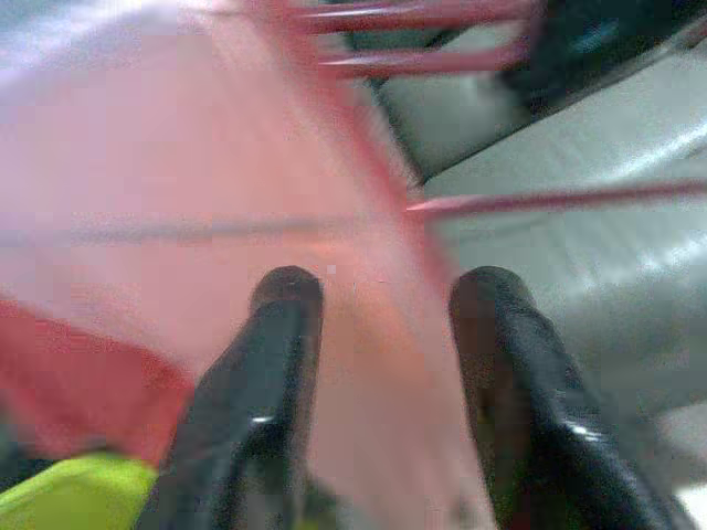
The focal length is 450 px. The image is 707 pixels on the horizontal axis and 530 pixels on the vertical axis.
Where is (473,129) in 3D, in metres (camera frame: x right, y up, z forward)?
(0.231, 0.264, 0.886)

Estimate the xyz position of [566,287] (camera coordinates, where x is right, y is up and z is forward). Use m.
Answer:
(0.248, -0.030, 0.529)

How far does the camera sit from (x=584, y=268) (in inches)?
20.86

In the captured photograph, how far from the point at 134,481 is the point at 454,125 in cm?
79.5

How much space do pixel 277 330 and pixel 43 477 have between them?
1.375 feet

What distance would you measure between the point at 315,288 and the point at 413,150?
899mm

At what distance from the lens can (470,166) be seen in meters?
0.874

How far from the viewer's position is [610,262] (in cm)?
52.0

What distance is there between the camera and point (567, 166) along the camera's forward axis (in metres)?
0.701

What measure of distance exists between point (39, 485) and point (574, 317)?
54.8cm

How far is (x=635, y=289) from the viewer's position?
0.499 meters

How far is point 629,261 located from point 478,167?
0.393 meters

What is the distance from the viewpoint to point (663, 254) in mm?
498

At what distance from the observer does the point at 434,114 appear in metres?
0.912

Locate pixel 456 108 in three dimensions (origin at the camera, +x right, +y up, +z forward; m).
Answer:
(0.199, 0.308, 0.892)

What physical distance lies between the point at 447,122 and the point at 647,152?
0.374 meters

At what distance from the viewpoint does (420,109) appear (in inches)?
36.39

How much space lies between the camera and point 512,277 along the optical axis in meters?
0.093
